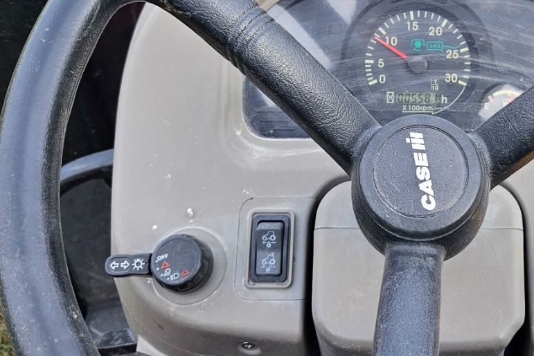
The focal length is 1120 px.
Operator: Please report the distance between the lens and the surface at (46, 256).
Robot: approximately 53.9cm
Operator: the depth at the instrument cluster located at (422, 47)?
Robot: approximately 73.0cm
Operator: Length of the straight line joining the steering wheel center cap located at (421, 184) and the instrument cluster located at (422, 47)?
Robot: approximately 19.9cm
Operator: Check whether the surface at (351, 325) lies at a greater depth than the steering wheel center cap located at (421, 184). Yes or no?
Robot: yes
